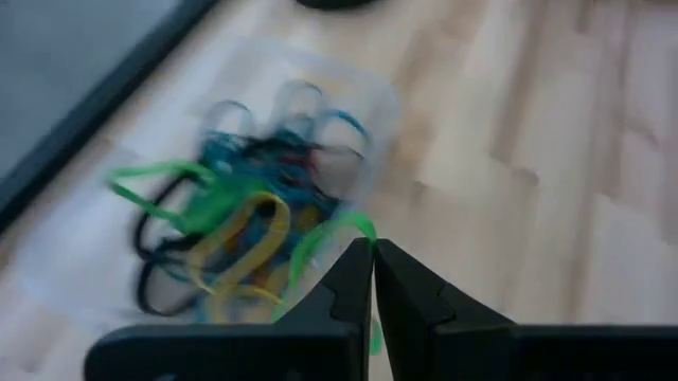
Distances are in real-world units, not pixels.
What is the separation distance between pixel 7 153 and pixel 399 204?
0.342 m

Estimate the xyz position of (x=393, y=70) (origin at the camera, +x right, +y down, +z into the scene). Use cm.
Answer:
(4.9, -11.8, 32.8)

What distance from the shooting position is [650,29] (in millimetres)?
341

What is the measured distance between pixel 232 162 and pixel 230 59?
0.165 metres

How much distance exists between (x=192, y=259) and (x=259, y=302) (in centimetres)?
5.1

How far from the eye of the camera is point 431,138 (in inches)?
11.46

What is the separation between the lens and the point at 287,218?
8.39 inches

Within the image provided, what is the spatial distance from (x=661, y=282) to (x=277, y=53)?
0.365 metres

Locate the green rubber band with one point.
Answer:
(317, 242)

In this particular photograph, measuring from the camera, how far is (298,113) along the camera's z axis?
1.009 ft

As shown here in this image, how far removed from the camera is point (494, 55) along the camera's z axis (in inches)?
13.10

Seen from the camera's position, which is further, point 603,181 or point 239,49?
point 239,49

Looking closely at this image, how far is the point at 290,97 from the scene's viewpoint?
0.316m

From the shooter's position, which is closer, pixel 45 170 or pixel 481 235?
pixel 481 235

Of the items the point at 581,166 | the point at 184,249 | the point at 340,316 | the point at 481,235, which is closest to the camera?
the point at 340,316

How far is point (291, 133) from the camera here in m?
0.250

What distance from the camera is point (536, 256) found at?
24.2 centimetres

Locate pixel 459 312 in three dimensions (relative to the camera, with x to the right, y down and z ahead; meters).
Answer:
(0.021, 0.022, 0.062)
